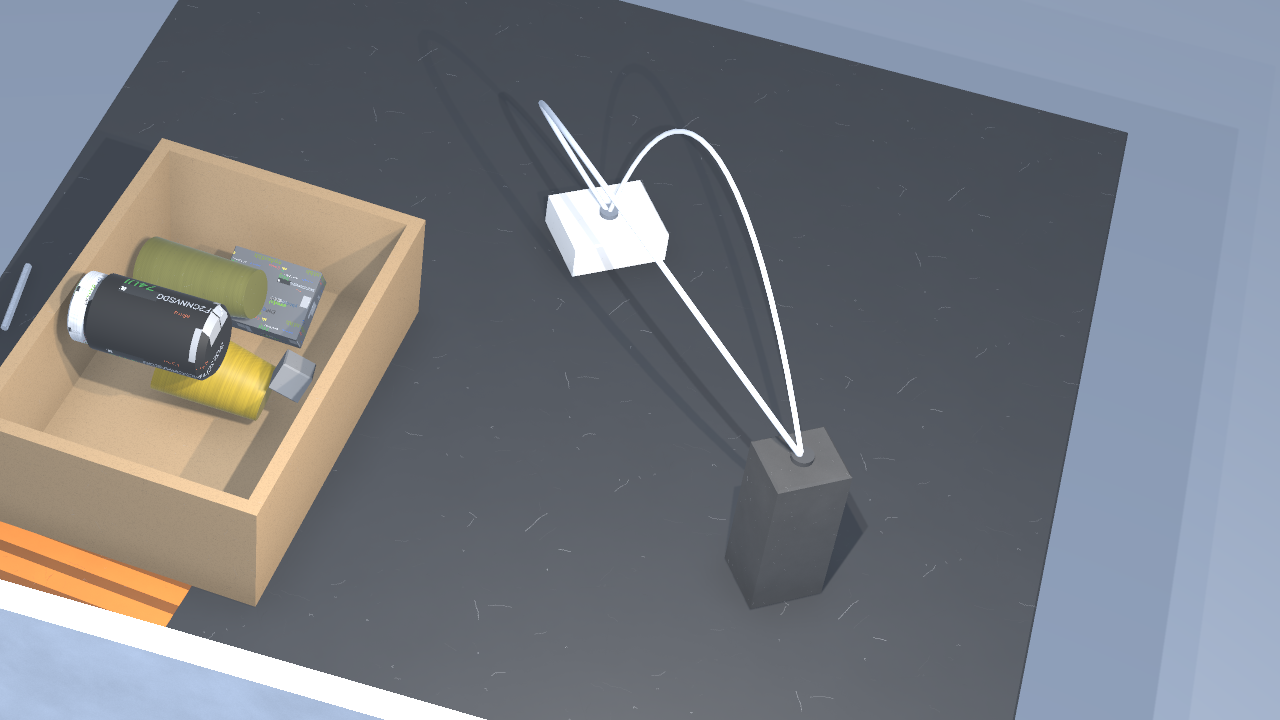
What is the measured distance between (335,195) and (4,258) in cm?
107.6

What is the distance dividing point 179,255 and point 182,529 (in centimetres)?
31.8

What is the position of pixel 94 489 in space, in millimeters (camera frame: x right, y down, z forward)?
(-450, 107, 2106)

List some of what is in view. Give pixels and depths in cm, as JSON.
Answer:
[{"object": "box", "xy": [282, 298], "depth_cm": 233.9}]

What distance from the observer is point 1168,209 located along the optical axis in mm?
3595

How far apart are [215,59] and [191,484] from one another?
26.97 inches

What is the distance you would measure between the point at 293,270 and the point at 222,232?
3.81 inches

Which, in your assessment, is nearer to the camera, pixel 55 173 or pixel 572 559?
pixel 572 559

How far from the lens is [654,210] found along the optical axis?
8.159 ft

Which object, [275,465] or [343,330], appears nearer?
[275,465]

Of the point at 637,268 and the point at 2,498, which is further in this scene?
the point at 637,268

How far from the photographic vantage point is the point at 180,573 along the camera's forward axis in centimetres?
214.9

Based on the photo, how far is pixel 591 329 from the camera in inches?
95.26

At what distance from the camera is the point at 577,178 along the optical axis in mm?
2562

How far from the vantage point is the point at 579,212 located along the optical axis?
2.472 meters

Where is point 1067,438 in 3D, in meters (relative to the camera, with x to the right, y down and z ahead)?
(0.402, 0.074, 2.396)

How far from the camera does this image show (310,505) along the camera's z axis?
2228 mm

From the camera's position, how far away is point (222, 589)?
7.042ft
